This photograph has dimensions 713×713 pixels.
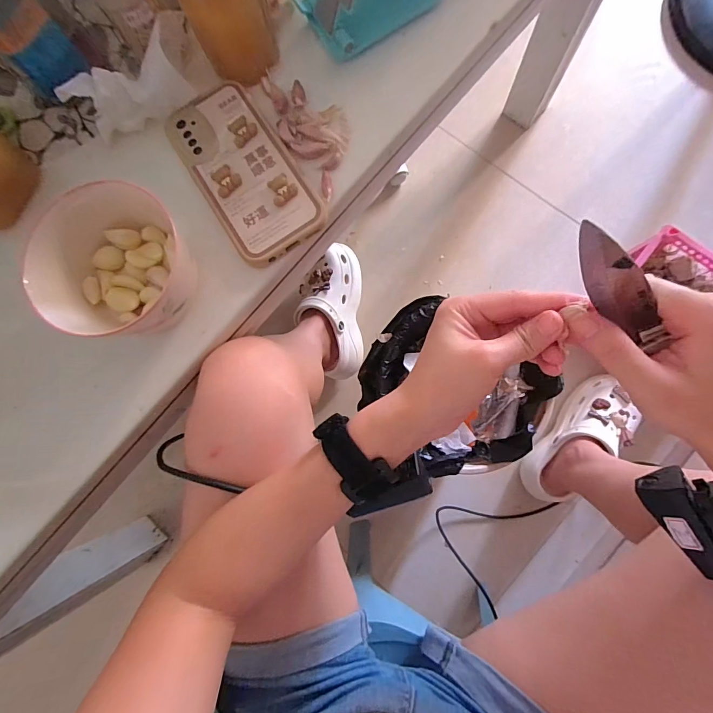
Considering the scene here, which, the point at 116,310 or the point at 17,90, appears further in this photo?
the point at 17,90

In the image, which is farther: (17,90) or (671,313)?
(17,90)

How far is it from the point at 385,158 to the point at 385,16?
116 millimetres

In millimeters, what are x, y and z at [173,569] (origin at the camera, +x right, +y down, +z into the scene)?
(-127, 148, 262)

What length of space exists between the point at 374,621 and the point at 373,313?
513 millimetres

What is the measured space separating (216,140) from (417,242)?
0.552m

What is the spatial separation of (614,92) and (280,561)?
109.2 cm

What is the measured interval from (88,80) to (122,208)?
4.92 inches

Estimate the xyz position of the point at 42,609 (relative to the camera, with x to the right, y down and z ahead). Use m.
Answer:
(-0.404, 0.325, 0.486)

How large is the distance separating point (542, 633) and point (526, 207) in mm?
739

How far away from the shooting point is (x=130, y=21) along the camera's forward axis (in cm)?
29.7

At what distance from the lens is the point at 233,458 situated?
28.7 centimetres

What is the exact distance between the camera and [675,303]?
0.655 ft

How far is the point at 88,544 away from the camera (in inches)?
23.54

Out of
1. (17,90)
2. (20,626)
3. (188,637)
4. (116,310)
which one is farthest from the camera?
(20,626)

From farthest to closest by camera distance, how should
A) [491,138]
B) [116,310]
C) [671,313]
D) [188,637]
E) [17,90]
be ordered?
1. [491,138]
2. [17,90]
3. [116,310]
4. [188,637]
5. [671,313]

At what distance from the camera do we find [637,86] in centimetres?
81.9

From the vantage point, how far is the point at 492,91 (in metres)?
0.801

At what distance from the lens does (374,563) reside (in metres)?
0.714

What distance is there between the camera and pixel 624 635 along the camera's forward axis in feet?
0.984

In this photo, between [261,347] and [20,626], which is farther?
[20,626]

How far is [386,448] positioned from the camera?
0.250 meters

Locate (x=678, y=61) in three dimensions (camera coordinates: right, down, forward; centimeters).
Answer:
(69.7, -64.0, 81.9)
